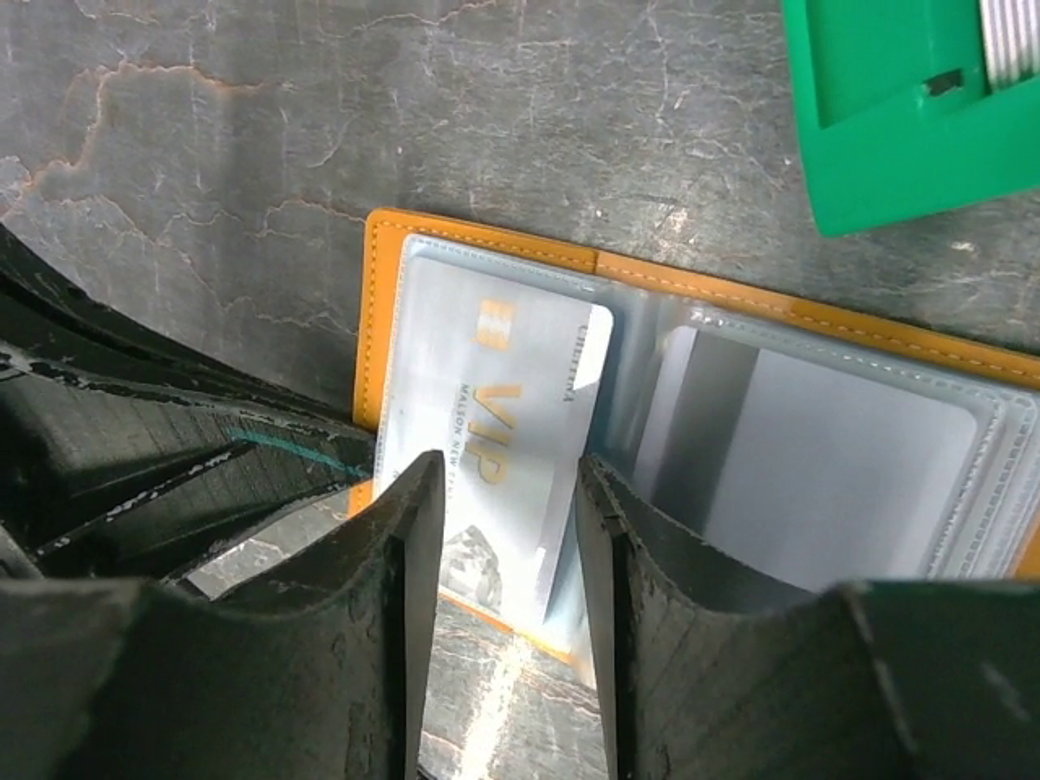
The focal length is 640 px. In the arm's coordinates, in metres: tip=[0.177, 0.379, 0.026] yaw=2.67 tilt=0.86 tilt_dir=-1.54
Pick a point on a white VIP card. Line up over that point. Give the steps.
White VIP card: pixel (496, 358)
Going straight down, the gripper lands at: (516, 463)
Gap right in the picture ≈ -0.005 m
Gap up in the picture ≈ 0.025 m
Picture right, in the arm's axes = (cos(yaw), sin(yaw)) = (cos(2.67), sin(2.67)) = (-0.891, 0.454)
Picture up, in the arm's axes = (-sin(yaw), cos(yaw)) = (-0.454, -0.891)
Move = gap right · picture right + gap up · picture up = -0.005 · (-0.891, 0.454) + 0.025 · (-0.454, -0.891) = (-0.007, -0.025) m
Target = tip + move = (0.177, 0.379) + (-0.007, -0.025) = (0.170, 0.354) m
Length of the move = √((-0.007)² + (-0.025)²) = 0.026 m
Lined up before moving (within 0.02 m)? 0.026 ≥ 0.02, so no
